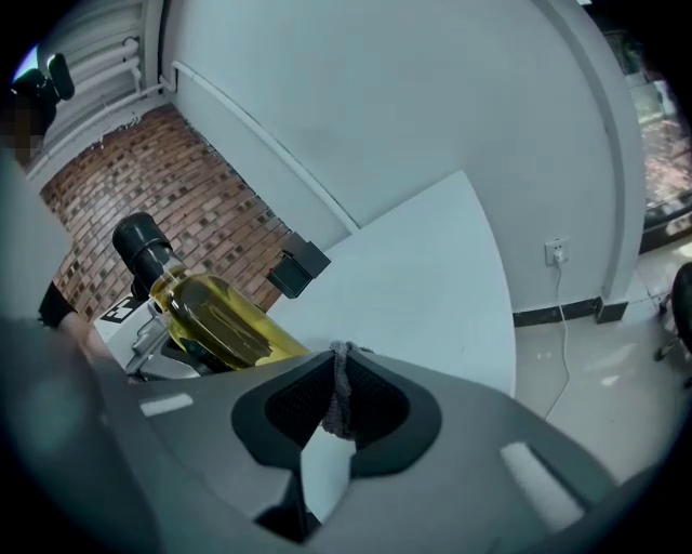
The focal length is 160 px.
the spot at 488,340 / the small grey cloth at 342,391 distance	4 in
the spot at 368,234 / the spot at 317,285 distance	8 in
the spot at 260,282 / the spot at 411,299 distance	30 in
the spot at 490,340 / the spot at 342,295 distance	9 in
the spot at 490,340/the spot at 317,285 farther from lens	The spot at 317,285
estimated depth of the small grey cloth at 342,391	4 in
